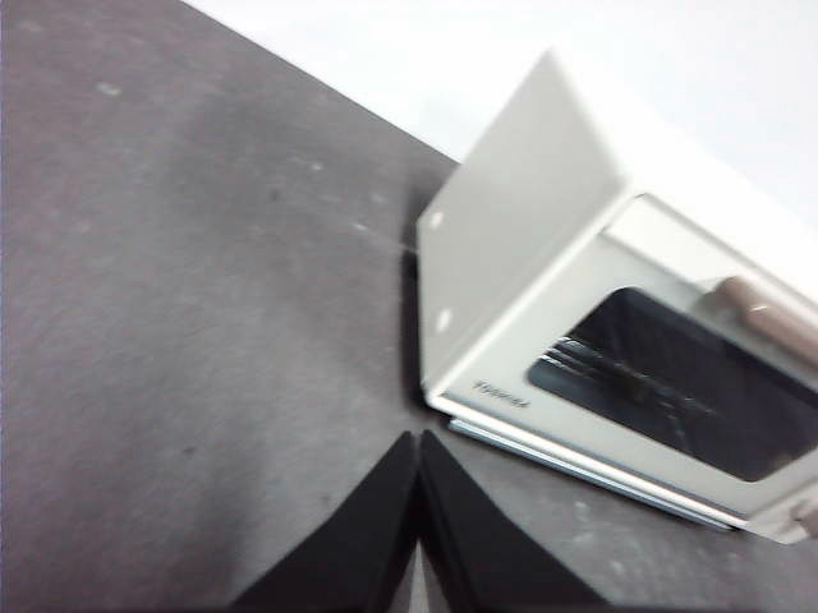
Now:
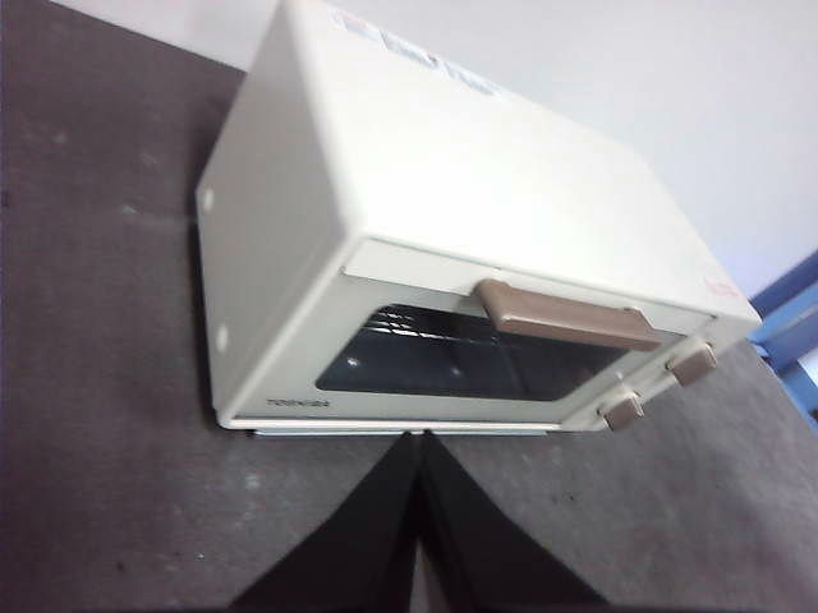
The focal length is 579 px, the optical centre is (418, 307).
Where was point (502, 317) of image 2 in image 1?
[752, 308]
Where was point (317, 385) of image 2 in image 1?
[527, 376]
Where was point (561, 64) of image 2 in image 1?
[749, 186]
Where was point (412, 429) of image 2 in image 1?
[593, 471]
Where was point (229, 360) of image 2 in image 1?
[448, 339]
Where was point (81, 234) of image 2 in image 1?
[324, 234]
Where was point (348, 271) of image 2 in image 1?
[611, 230]
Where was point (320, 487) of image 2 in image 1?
[500, 497]
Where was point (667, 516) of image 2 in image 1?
out of view
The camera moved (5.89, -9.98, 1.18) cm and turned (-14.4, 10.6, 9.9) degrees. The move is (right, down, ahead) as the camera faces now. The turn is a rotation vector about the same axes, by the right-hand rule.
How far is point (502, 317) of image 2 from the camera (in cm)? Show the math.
Same point in image 1: (752, 308)
Lens distortion: small
Without the rotation = (752, 308) rotated by (14.4, -10.6, -9.9) degrees = (615, 119)
Disparity in y = 119 − 317 = -198 px
Pixels from centre = 119 − 307 = -188 px
Depth = (focal length × move down − pixels from centre × move ahead) ÷ disparity = (579 × (-9.98) − (-188) × 1.18) ÷ (-198) = (-5778.42 − (-221.84)) ÷ (-198) = -5556.58 ÷ (-198) = 28.1 cm
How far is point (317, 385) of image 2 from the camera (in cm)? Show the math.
Same point in image 1: (527, 376)
Lens distortion: small
Without the rotation = (527, 376) rotated by (14.4, -10.6, -9.9) degrees = (416, 220)
Disparity in y = 220 − 385 = -165 px
Pixels from centre = 220 − 307 = -87 px
Depth = (focal length × move down − pixels from centre × move ahead) ÷ disparity = (579 × (-9.98) − (-87) × 1.18) ÷ (-165) = (-5778.42 − (-102.66)) ÷ (-165) = -5675.76 ÷ (-165) = 34.4 cm
